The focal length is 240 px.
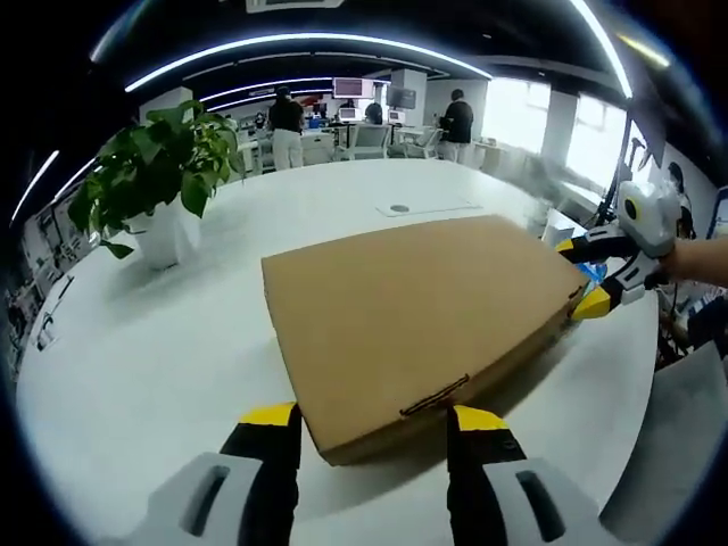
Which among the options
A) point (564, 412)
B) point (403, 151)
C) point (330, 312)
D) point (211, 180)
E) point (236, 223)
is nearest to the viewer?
point (330, 312)

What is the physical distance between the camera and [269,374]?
0.202 metres

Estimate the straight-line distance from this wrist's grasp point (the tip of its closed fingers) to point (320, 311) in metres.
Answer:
0.051

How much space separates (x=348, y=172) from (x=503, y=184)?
2.062 ft

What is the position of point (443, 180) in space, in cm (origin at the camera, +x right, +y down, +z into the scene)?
(22.8, -39.1, 72.4)

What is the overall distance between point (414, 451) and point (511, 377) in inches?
4.87

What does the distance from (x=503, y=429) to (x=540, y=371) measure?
7.16 inches

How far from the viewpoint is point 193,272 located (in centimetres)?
31.6

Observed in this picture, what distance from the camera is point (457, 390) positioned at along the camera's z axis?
10.4 centimetres

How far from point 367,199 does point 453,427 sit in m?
0.528

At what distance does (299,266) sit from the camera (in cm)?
16.2

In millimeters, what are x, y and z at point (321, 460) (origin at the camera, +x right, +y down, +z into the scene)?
(-42, 126, 150)

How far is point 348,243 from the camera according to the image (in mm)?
186

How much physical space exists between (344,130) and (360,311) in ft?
10.789

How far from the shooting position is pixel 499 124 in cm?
328.9

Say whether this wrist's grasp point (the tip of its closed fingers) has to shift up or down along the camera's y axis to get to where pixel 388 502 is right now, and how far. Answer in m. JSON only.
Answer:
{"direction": "down", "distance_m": 0.099}

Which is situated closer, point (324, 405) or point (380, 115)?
point (324, 405)

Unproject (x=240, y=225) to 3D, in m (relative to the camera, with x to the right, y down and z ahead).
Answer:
(-0.284, -0.147, 0.433)

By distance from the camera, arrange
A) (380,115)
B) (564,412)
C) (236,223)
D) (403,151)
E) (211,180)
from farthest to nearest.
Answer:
1. (403,151)
2. (380,115)
3. (236,223)
4. (211,180)
5. (564,412)

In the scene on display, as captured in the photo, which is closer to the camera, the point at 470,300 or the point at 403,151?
the point at 470,300

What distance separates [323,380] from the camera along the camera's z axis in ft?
0.332

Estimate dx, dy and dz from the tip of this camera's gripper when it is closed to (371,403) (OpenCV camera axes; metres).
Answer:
(0.001, -0.005, -0.030)

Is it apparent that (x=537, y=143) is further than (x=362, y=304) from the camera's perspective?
Yes

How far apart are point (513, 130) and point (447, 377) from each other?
5036 millimetres

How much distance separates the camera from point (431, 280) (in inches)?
6.16

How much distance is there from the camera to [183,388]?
17.4cm

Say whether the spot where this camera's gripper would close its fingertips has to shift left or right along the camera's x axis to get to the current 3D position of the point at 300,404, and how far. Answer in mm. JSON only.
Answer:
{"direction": "left", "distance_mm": 30}
